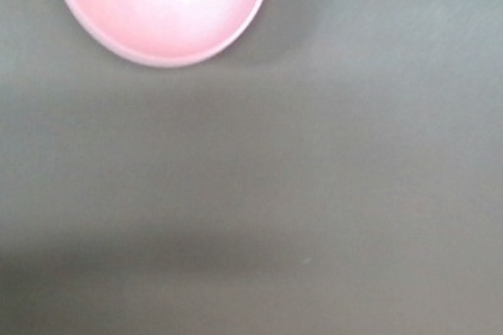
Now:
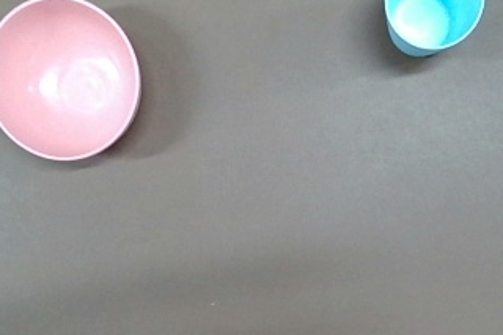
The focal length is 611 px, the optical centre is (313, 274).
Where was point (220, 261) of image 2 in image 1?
[326, 211]
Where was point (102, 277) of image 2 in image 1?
[175, 210]
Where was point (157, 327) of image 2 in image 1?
[236, 278]
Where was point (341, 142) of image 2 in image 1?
out of view
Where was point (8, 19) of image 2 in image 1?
out of view
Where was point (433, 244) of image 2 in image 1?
out of view
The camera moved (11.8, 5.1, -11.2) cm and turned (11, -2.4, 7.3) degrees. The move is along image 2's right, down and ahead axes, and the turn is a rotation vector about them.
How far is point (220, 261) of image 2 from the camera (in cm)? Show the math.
Same point in image 1: (326, 211)
Lens distortion: small
With the camera's turn undone = (326, 211) rotated by (-11, 2.4, -7.3) degrees = (351, 326)
Shift in x = 351 − 220 = 131 px
Pixels from centre = 351 − 313 = 38 px
Depth = (focal length × move right − pixels from centre × move ahead) / shift = (611 × 11.8 − 38 × (-11.2)) / 131 = (7209.8 − (-425.6)) / 131 = 7635.4 / 131 = 58.3 cm
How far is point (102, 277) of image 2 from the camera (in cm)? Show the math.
Same point in image 1: (175, 210)
Lens distortion: small
With the camera's turn undone = (175, 210) rotated by (-11, 2.4, -7.3) degrees = (202, 344)
Shift in x = 202 − 102 = 100 px
Pixels from centre = 202 − 313 = -111 px
Depth = (focal length × move right − pixels from centre × move ahead) / shift = (611 × 11.8 − (-111) × (-11.2)) / 100 = (7209.8 − 1243.2) / 100 = 5966.6 / 100 = 59.7 cm
